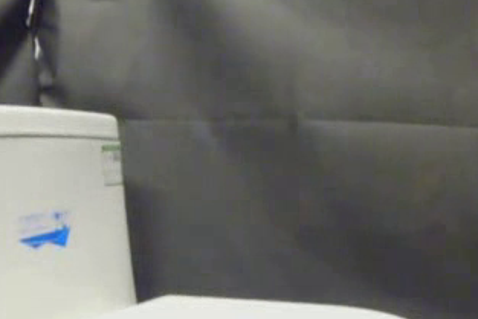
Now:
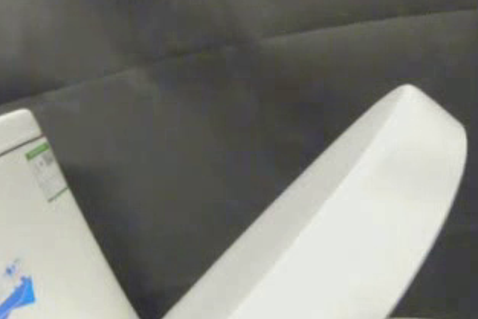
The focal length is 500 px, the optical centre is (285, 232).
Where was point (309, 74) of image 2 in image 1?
[336, 155]
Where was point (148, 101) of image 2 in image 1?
[207, 148]
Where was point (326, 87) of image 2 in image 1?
[346, 168]
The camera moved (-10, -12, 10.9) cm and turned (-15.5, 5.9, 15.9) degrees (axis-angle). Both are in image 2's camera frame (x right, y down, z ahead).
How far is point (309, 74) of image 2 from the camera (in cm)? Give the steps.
Same point in image 1: (336, 155)
Lens distortion: too large to triangulate
Depth by eye ≈ 63.7 cm
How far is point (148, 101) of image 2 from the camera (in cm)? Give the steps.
Same point in image 1: (207, 148)
Lens distortion: too large to triangulate
Depth by eye ≈ 65.1 cm
